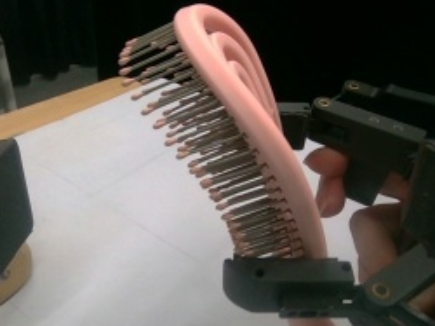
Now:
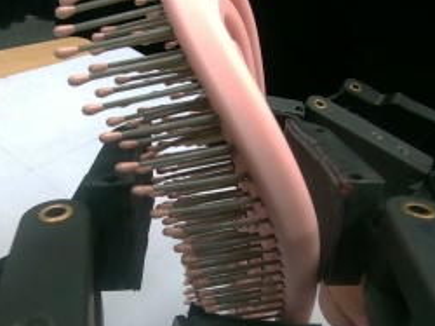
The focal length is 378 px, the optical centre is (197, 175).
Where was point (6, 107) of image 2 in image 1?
[65, 144]
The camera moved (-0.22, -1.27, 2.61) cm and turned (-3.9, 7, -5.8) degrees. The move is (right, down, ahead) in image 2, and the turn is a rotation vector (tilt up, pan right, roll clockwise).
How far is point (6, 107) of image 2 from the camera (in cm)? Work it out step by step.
Same point in image 1: (65, 144)
Lens distortion: small
Without the rotation = (65, 144) rotated by (3.9, -7, 5.8) degrees = (15, 99)
Shift in x = 15 - 6 = 9 px, too small to triangulate
Estimated depth: about 39.2 cm
